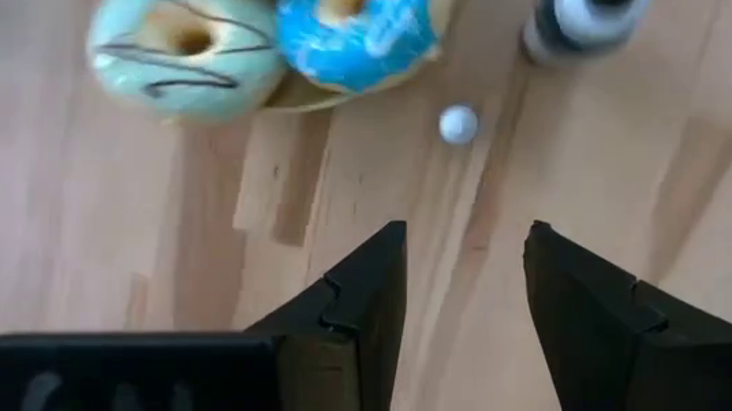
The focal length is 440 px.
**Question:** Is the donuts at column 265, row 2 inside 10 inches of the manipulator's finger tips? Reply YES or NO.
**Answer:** YES

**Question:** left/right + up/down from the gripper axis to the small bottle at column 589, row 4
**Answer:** right by 1.5 inches / up by 2.2 inches

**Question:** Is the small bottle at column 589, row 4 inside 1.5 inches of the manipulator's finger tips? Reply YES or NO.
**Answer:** NO

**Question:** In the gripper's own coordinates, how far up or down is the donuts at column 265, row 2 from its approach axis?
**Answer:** up by 2.3 inches

